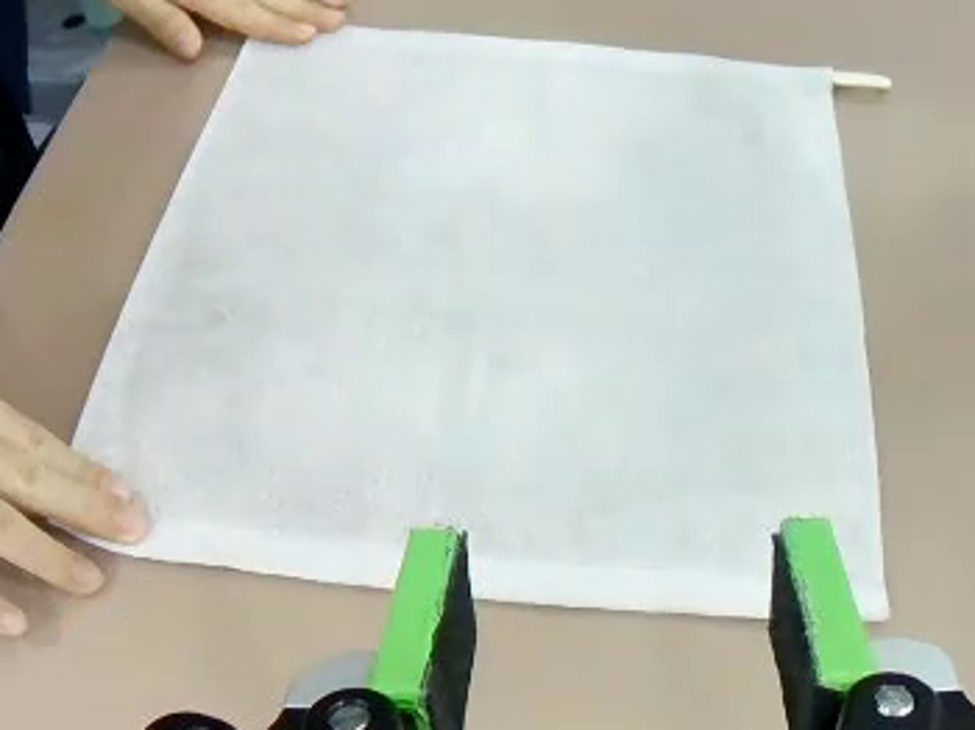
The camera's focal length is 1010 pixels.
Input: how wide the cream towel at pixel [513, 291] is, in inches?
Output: 14.1 inches
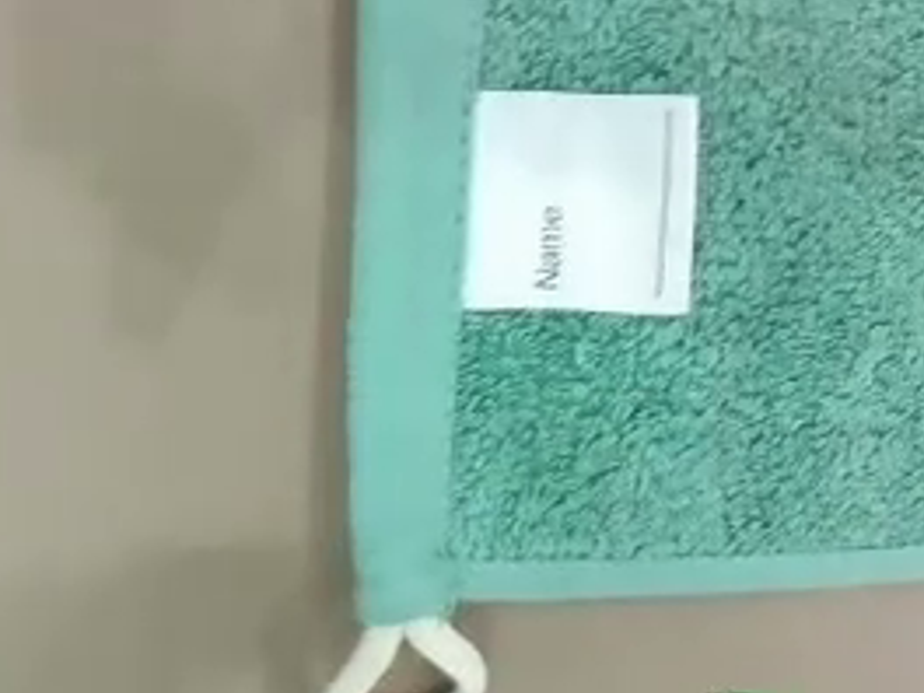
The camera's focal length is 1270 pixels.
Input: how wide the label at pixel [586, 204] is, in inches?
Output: 1.3 inches
